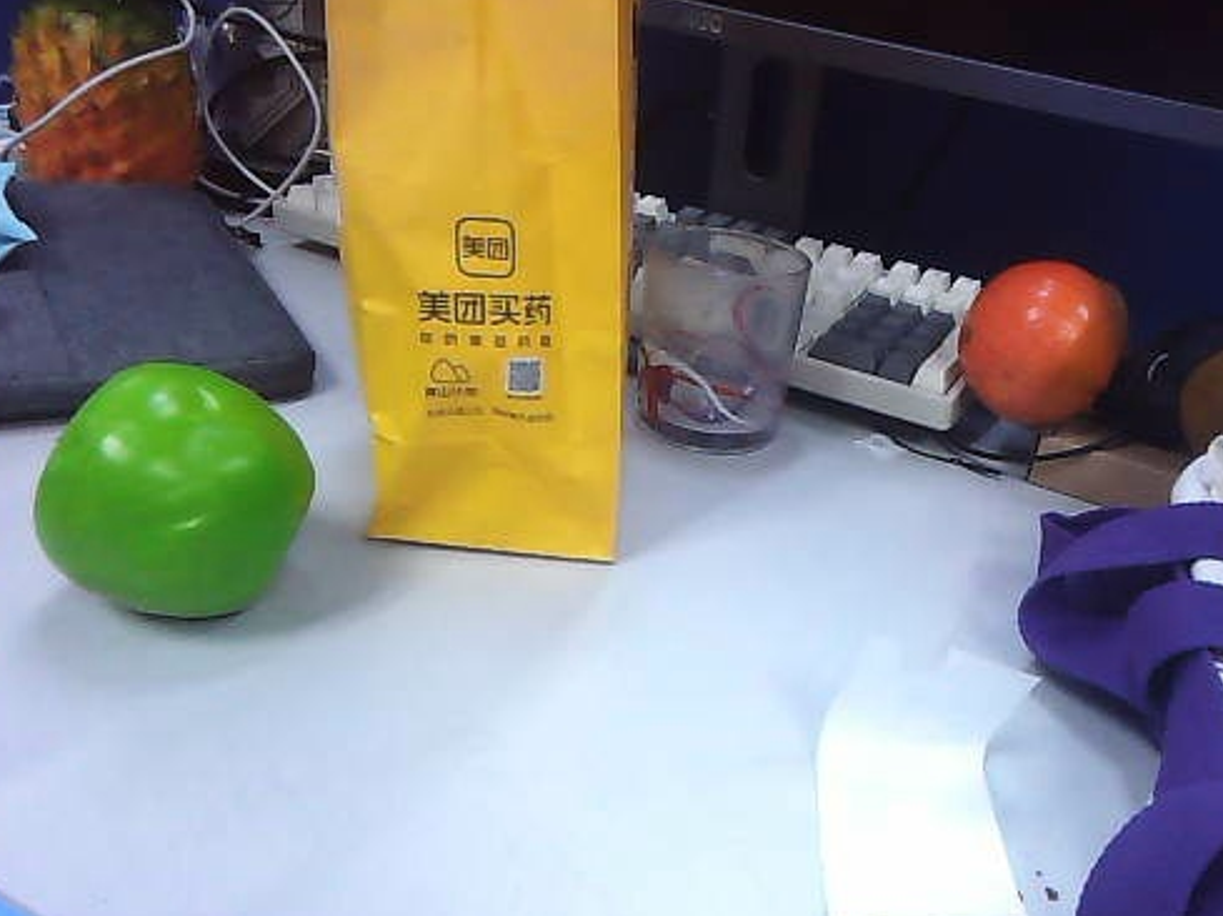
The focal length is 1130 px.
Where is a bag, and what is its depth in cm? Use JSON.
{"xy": [481, 88], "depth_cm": 36.1}
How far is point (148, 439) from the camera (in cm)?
34.4
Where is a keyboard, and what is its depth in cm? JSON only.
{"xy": [881, 321], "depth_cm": 62.0}
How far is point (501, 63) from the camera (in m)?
0.358
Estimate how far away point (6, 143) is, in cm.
71.3
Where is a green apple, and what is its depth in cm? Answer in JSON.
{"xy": [176, 484], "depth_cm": 34.5}
